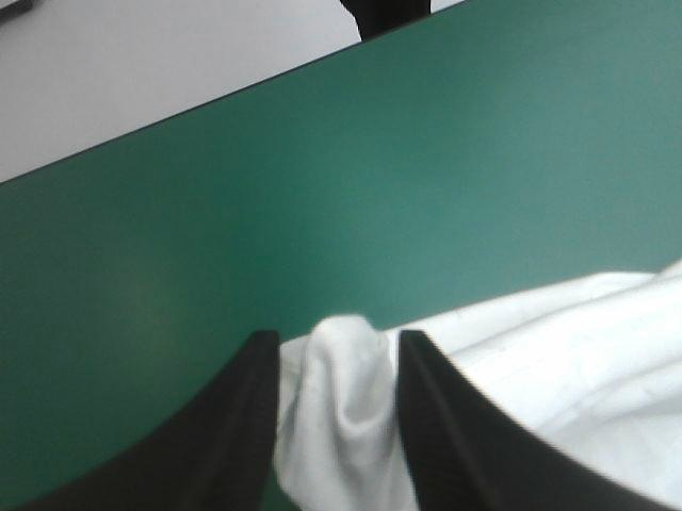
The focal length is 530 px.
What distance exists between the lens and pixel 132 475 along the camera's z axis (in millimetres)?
65

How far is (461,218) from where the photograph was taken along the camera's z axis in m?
0.263

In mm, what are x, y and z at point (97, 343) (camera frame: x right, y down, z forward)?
(-124, 59, 275)

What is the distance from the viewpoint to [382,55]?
1.039 ft

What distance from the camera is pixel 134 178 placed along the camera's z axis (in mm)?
315

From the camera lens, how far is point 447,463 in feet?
0.251

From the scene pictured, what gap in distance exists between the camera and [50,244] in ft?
1.009

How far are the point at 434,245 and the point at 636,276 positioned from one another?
3.50 inches

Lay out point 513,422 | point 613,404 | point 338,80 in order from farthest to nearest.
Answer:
1. point 338,80
2. point 613,404
3. point 513,422

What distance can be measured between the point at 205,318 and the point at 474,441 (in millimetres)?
214

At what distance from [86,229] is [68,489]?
10.68 inches

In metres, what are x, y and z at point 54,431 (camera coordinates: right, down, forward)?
(-0.137, 0.099, 0.259)

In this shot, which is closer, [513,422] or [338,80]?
[513,422]

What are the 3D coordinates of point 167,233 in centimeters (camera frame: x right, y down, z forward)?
(-9.4, 0.2, 29.5)

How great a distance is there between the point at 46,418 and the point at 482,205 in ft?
0.788

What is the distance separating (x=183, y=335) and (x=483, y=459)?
0.728ft

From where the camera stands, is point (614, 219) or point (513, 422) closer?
point (513, 422)

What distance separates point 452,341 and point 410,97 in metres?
0.140

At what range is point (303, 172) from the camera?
11.54 inches

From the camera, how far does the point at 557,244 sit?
249mm

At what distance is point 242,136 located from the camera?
31.2 cm

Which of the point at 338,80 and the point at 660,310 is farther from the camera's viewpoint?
the point at 338,80

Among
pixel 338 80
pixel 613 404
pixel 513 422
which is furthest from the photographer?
pixel 338 80
